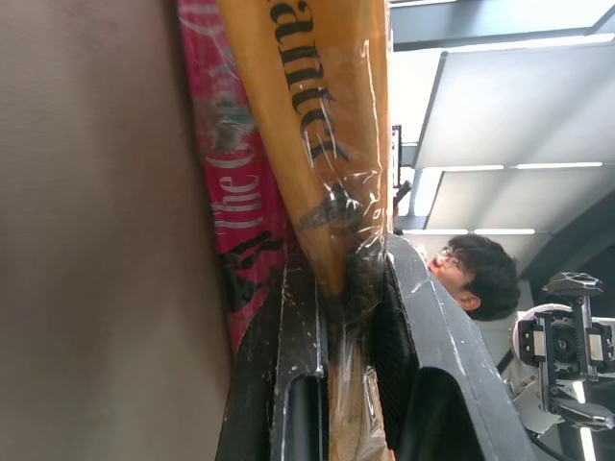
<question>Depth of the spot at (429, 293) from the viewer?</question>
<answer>Roughly 6.7 centimetres.</answer>
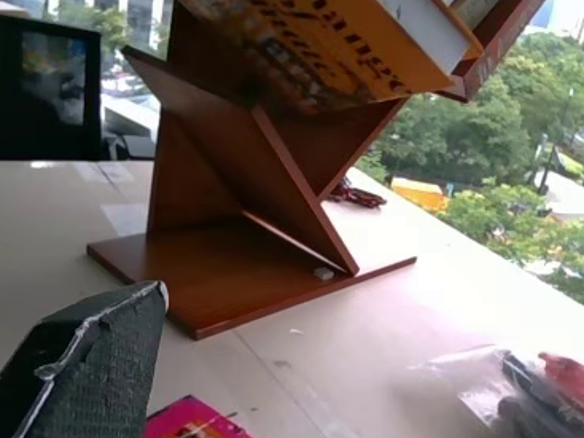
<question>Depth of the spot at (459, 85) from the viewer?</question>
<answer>Roughly 39.0 centimetres.</answer>
